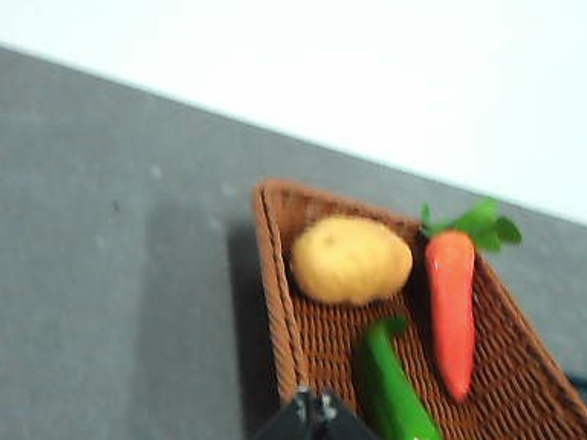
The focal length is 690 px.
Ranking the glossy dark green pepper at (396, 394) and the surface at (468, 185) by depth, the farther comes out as the surface at (468, 185).
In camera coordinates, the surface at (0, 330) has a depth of 36 cm.
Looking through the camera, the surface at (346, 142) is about 82 cm away.
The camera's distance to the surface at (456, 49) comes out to 78 cm.
